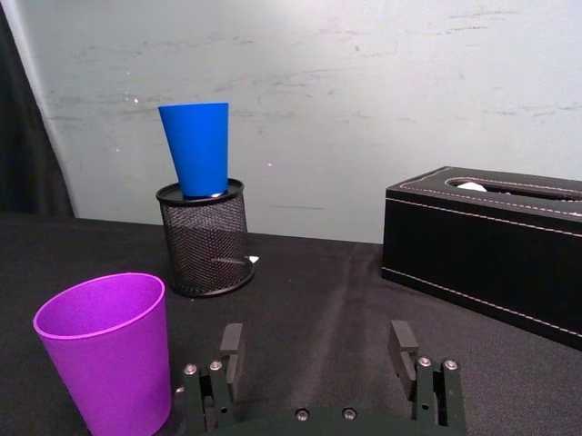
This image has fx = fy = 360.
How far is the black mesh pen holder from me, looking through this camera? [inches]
13.0

